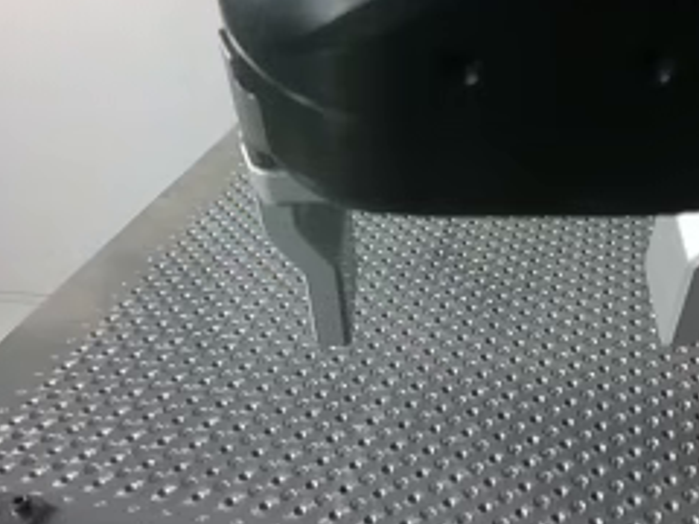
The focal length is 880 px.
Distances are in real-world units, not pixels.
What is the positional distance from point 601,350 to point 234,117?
1.18 m

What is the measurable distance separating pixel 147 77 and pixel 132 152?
0.17 meters

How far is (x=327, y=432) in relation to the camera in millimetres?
547

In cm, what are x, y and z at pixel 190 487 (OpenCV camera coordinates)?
(-9.0, 13.0, 51.5)

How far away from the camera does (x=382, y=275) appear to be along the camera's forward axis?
0.71m

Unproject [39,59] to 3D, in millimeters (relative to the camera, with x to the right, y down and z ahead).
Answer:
(-573, -376, 1739)

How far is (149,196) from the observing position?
1.82 m

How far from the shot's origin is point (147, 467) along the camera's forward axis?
0.54 metres

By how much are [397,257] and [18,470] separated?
328mm

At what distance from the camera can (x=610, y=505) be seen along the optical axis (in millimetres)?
474

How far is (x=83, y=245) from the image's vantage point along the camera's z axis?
194.4 centimetres

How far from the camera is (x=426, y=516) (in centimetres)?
48.2

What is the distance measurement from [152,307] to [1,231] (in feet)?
4.71

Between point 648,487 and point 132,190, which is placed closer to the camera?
point 648,487

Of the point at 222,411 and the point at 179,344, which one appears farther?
the point at 179,344

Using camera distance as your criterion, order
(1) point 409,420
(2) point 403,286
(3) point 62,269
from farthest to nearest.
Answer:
(3) point 62,269 → (2) point 403,286 → (1) point 409,420

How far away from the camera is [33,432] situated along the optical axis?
0.57m

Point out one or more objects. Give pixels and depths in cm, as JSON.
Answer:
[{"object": "white cabinet", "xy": [30, 123], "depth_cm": 182.5}]
